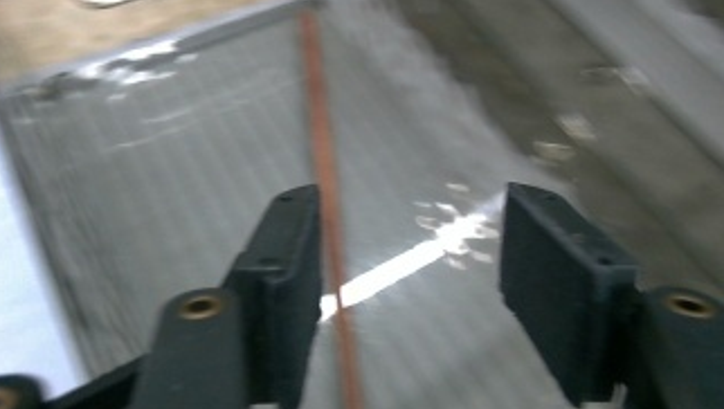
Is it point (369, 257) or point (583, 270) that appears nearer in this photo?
point (583, 270)

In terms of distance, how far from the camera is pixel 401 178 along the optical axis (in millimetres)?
228

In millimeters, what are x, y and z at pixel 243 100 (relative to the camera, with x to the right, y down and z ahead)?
(-58, -52, 241)

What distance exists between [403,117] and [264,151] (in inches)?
2.78

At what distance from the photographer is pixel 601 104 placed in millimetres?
184

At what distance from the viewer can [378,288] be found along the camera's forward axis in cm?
20.2

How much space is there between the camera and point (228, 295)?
2.69 inches

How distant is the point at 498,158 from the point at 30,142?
0.188 metres

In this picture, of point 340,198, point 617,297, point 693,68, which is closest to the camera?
point 617,297

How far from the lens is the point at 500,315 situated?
0.201 meters

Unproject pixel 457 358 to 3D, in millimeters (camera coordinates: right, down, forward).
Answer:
(37, 60, 191)

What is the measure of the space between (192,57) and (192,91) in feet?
0.074

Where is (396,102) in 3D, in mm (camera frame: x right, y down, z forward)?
(18, -52, 247)

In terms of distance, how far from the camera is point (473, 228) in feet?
0.718

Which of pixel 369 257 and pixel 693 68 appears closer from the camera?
pixel 369 257

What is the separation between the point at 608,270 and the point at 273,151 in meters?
0.180

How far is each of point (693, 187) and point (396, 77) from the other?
5.50 inches

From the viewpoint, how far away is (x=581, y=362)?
7.5 centimetres

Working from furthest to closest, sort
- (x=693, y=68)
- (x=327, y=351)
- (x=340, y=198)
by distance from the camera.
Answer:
(x=693, y=68) > (x=340, y=198) > (x=327, y=351)

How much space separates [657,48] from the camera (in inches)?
11.34

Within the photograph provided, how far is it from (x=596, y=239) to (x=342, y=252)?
0.455 feet

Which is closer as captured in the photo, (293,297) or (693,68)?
(293,297)

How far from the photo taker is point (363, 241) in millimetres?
211
